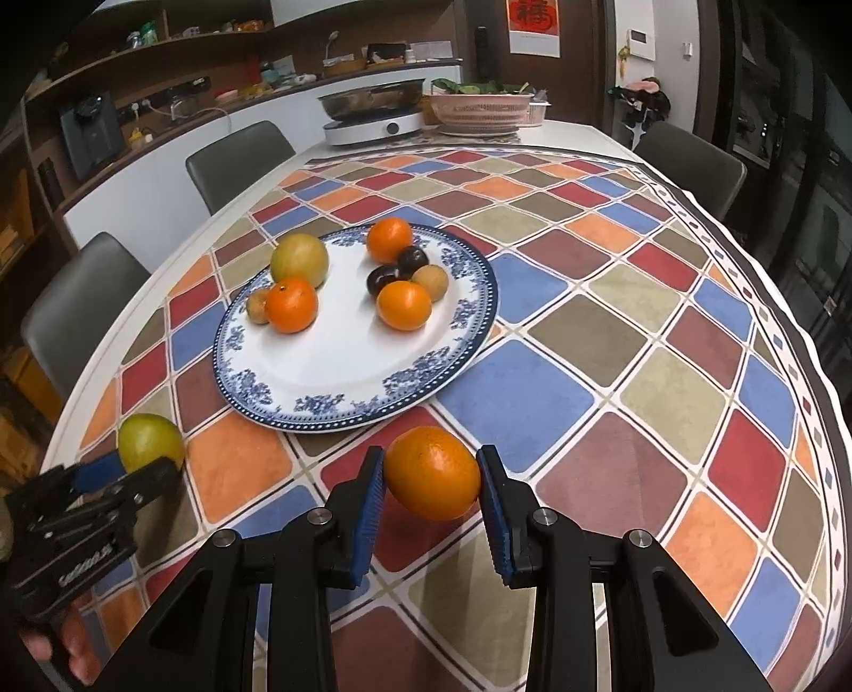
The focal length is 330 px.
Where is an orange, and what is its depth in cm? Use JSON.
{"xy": [433, 472], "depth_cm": 9.8}
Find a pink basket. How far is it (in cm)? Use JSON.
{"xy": [480, 112], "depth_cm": 50.4}
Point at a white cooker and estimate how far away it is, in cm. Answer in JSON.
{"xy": [373, 131], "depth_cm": 56.0}
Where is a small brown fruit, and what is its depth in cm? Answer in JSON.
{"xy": [257, 306], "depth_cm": 21.8}
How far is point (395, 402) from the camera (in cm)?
16.5
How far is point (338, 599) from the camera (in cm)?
11.6
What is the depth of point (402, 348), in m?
0.202
